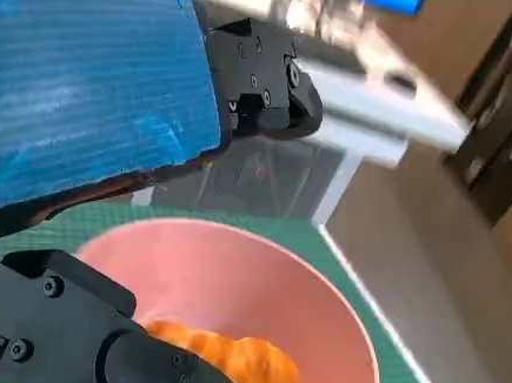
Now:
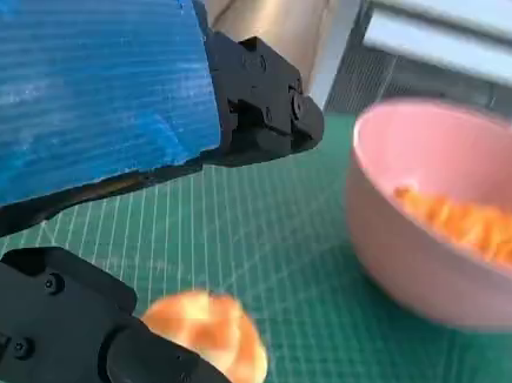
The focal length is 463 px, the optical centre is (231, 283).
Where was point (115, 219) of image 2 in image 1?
out of view
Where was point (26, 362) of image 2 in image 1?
on the gripper
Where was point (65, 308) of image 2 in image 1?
on the gripper
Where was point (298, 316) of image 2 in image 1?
out of view
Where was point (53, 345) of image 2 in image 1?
on the gripper
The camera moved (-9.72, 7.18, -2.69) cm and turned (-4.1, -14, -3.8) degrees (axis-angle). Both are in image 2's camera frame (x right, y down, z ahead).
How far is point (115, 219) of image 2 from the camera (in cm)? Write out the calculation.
Match in image 1: out of view, so can't triangulate
Estimated depth ≈ 34.2 cm
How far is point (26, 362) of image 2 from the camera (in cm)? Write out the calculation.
Match in image 1: it moves with the camera, so can't triangulate
Estimated depth ≈ 7.9 cm
